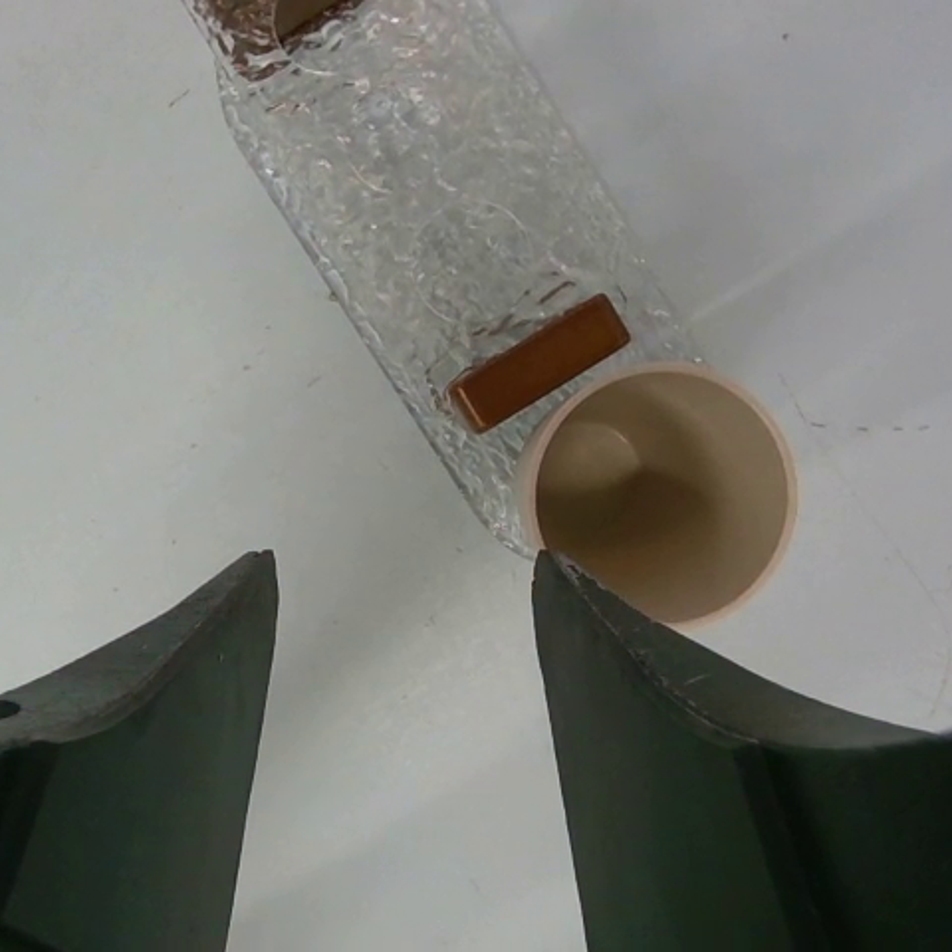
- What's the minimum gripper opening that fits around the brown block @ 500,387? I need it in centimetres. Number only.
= 1.9
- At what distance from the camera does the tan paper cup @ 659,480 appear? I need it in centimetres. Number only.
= 30.8
